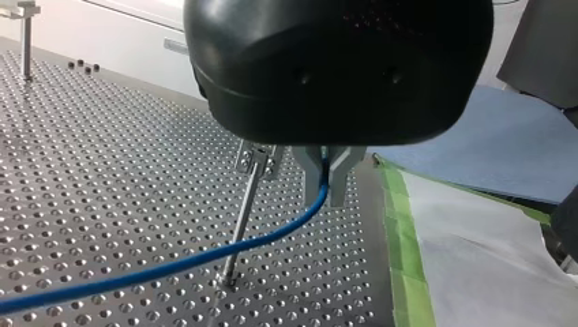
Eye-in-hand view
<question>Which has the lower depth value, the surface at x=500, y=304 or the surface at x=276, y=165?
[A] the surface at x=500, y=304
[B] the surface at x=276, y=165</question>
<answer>B</answer>
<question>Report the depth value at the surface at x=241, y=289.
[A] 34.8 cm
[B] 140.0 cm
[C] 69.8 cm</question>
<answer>A</answer>
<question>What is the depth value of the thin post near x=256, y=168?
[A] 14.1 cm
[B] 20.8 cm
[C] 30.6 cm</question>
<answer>C</answer>
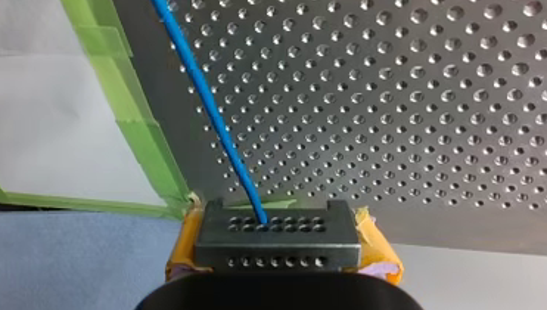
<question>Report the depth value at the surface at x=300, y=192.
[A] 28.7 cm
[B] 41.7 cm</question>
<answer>B</answer>
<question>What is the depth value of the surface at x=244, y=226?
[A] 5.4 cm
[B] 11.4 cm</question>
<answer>B</answer>
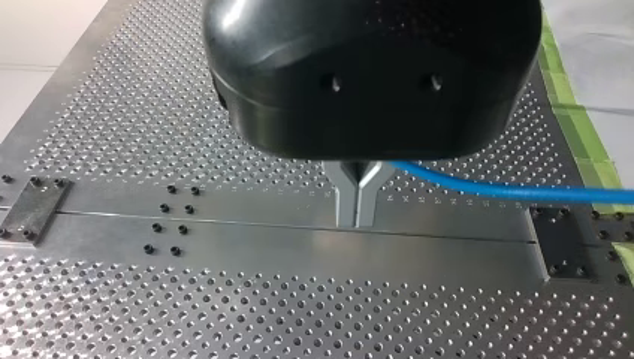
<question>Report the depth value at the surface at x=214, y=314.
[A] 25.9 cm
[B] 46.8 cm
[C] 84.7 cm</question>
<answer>B</answer>
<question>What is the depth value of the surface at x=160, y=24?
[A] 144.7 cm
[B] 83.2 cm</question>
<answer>B</answer>
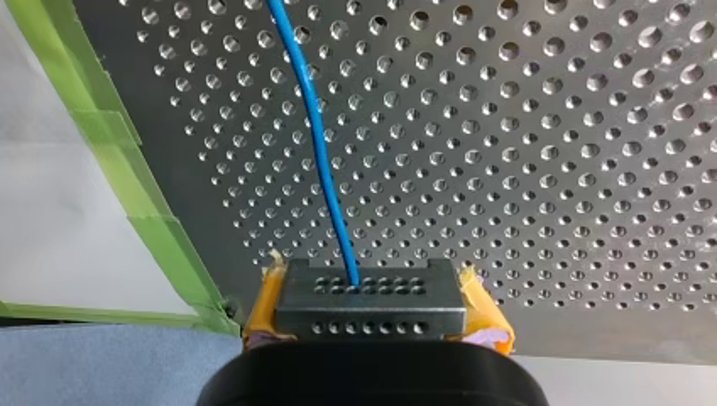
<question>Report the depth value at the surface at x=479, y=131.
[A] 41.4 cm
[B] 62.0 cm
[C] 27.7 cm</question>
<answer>C</answer>
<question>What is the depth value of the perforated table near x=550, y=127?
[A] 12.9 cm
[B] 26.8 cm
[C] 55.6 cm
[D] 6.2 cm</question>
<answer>B</answer>
